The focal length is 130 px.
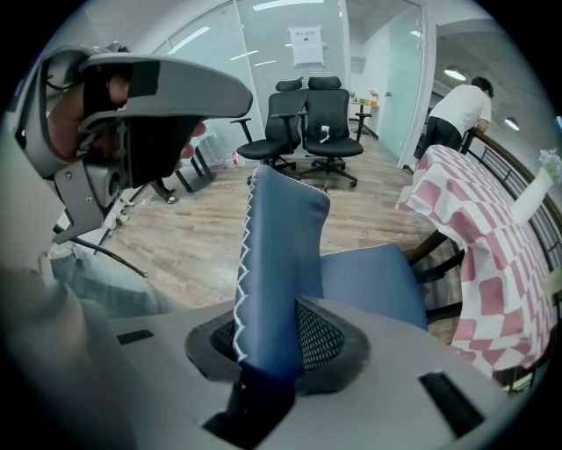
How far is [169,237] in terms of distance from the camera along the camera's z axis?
1262 mm

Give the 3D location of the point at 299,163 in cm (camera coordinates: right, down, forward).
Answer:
(24.7, -92.7, 174.0)

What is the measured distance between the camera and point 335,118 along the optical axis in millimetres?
1103

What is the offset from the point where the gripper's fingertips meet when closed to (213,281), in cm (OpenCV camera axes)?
(-51.0, 34.9, 80.6)

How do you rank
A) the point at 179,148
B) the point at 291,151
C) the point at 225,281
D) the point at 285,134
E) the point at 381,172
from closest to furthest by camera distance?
the point at 179,148
the point at 225,281
the point at 285,134
the point at 291,151
the point at 381,172

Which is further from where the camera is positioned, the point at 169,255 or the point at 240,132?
the point at 240,132

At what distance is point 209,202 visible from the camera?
1.53m

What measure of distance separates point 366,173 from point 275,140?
3.975 ft

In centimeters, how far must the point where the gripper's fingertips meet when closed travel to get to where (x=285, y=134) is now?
128.4

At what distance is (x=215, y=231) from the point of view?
1216 mm

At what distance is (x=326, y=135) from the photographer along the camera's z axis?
3.458 ft

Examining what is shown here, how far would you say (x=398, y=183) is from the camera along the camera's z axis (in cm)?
131.5

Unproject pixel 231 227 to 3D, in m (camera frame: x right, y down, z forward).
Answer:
(-0.478, -0.017, 1.221)

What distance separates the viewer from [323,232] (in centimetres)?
103.8

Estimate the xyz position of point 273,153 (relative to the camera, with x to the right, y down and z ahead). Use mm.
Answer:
(-69, -663, 1068)

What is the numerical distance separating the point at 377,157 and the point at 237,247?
2422mm

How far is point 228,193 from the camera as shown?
5.161 feet

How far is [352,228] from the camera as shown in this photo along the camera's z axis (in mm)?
1016

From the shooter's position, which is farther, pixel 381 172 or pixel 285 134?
pixel 381 172

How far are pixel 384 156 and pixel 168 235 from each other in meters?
3.41

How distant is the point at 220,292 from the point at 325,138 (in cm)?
157.4

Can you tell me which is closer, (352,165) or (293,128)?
(293,128)

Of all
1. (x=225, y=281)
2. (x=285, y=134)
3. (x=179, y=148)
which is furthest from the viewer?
(x=285, y=134)

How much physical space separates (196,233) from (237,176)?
102.9 cm

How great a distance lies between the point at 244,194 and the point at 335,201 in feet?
3.32

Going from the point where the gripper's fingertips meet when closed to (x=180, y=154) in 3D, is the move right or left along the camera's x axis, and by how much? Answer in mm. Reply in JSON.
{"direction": "left", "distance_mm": 78}

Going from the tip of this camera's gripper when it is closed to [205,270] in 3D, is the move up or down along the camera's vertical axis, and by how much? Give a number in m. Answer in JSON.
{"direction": "down", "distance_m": 0.285}
